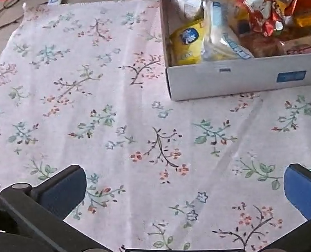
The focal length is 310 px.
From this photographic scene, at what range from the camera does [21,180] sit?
27.6 cm

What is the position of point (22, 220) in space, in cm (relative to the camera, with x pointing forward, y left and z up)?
(7.9, 3.8, -2.8)

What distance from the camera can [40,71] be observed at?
365 mm

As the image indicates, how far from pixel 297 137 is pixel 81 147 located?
20.5 cm

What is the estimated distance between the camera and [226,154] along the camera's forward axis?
0.870 feet

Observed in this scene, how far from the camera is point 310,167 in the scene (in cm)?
24.0

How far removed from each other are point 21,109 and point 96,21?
169 millimetres

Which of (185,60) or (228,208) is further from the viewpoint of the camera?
(185,60)

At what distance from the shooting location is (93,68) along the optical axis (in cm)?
35.4

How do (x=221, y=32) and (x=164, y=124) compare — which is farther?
(x=164, y=124)

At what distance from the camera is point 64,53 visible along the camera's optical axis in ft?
1.243

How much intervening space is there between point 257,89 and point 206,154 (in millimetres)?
88

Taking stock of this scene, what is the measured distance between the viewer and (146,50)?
0.360 meters

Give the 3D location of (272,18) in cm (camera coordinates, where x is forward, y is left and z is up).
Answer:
(27.5, -11.6, 10.7)

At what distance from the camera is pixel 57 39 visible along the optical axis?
39.8cm

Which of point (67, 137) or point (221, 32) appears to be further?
point (67, 137)

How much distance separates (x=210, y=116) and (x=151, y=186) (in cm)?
9.1
